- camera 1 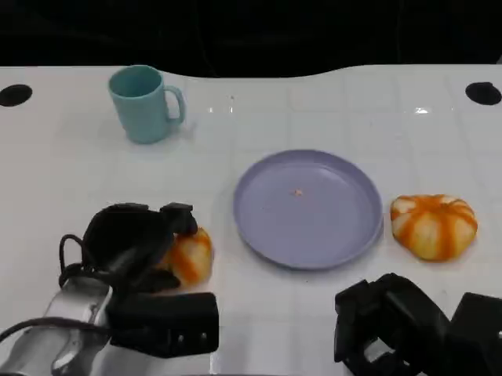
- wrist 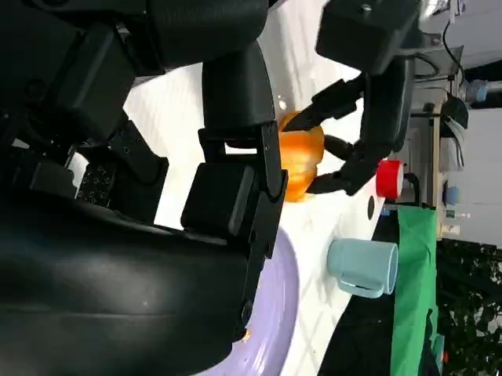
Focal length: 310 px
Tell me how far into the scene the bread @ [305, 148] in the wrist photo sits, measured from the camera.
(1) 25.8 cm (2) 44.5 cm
1
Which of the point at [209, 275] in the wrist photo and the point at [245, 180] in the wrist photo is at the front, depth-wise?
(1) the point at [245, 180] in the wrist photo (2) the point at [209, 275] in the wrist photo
2
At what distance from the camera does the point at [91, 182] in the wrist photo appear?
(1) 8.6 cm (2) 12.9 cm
1
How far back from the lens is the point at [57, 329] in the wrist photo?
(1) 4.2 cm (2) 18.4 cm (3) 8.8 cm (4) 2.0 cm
1
